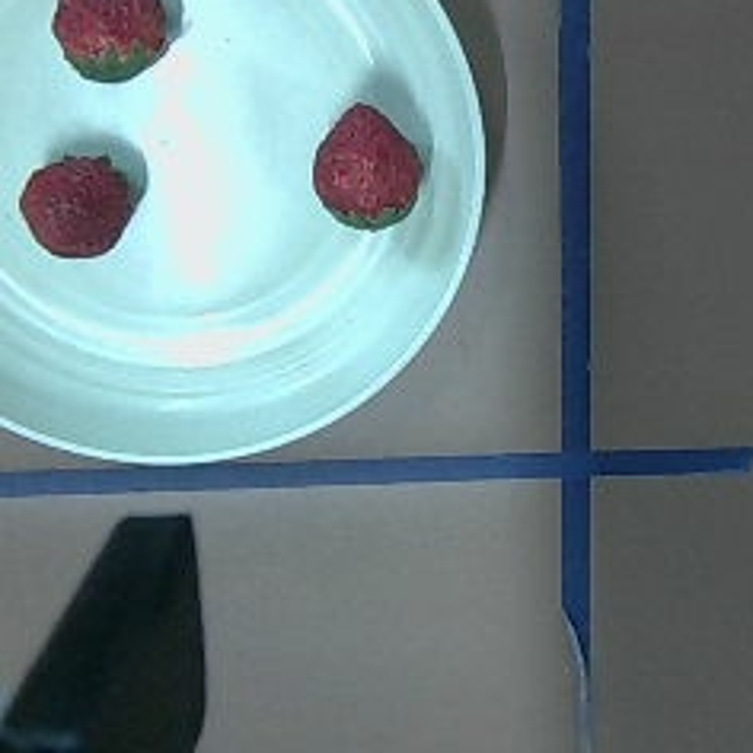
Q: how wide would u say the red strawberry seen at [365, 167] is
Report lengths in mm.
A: 32 mm or so.
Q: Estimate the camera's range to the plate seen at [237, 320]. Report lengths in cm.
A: 47.2 cm.
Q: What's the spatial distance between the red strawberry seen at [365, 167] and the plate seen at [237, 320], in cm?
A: Just about 7.7 cm.
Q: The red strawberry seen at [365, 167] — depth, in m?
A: About 0.431 m from the camera.
